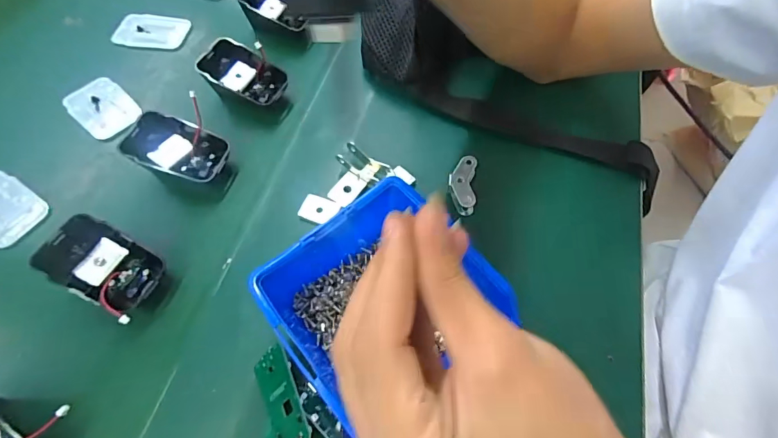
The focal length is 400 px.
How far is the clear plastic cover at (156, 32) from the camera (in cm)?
41.1
